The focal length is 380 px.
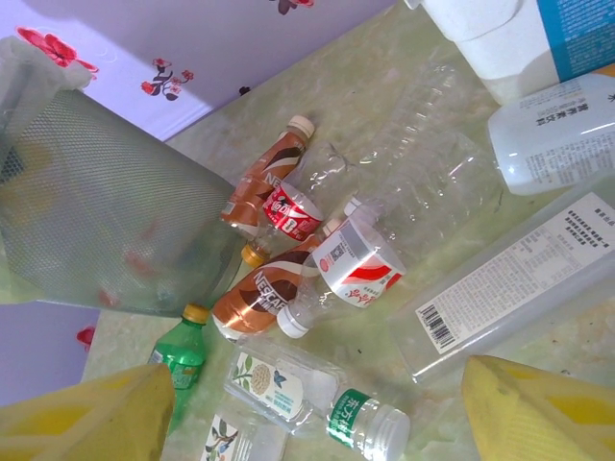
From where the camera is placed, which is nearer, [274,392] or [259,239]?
[274,392]

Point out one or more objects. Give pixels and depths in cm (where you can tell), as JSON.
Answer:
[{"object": "barcode label", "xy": [519, 288], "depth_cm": 21.7}, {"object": "clear green-labelled bottle", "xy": [317, 394]}]

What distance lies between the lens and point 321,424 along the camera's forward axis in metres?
0.285

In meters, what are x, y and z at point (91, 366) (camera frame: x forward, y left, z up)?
(0.680, 0.401, -0.248)

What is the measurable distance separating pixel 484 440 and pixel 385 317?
252 millimetres

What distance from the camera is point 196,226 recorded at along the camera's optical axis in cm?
43.9

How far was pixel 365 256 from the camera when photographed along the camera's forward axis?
295 millimetres

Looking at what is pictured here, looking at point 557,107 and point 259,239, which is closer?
point 557,107

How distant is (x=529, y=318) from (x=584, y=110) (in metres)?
0.126

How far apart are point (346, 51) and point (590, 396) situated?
512mm

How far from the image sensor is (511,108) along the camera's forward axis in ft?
0.820

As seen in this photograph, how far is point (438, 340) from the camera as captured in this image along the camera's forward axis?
0.237 metres

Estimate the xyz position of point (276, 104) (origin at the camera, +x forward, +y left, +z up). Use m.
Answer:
(0.572, 0.052, 0.194)

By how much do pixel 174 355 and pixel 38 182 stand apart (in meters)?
0.233

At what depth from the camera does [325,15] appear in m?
0.519

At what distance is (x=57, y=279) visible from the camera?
0.359m

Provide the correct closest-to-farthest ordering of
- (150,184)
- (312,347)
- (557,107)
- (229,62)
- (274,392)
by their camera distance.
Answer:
(557,107), (274,392), (312,347), (150,184), (229,62)

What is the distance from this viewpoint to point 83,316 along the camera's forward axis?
77.6cm
